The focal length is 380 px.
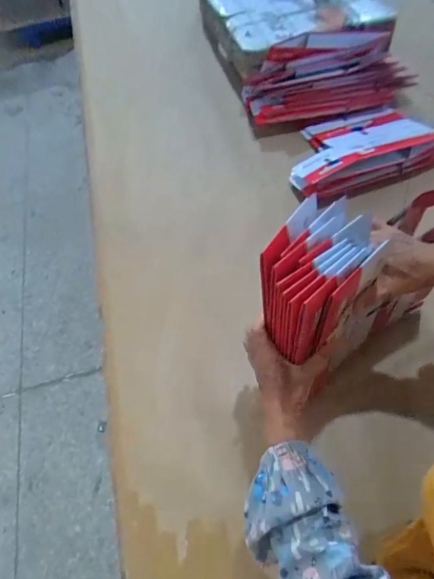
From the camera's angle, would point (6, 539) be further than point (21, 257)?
No

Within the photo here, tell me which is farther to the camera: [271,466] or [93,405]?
[93,405]

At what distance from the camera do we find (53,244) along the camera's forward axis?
1639mm

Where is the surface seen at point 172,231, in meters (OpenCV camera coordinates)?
(-0.114, -0.151, 0.973)

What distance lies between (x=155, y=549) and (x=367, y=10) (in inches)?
50.17

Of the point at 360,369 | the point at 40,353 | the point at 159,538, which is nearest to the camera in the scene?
the point at 159,538

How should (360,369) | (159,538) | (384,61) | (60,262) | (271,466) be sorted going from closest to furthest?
(271,466) → (159,538) → (360,369) → (384,61) → (60,262)

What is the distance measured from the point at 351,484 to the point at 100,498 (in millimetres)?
895

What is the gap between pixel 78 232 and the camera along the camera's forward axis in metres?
1.634

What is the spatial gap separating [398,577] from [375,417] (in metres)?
0.222

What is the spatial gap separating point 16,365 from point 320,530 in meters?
1.389

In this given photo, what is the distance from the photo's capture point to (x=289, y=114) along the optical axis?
934mm

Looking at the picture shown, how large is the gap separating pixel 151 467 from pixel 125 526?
0.283 feet

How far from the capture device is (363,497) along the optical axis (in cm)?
59.3

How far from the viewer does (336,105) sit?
92.8 centimetres

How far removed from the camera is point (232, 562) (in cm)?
53.8

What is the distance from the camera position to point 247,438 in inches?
24.69

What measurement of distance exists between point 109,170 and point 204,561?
848 millimetres

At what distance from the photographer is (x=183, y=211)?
94.8 centimetres

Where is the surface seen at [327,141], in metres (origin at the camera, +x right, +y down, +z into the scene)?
(0.256, -0.342, 0.872)

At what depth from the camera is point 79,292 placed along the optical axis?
157.6 cm

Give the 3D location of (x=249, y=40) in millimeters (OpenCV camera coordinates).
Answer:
(82, -627, 952)

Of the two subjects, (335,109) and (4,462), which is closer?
(335,109)
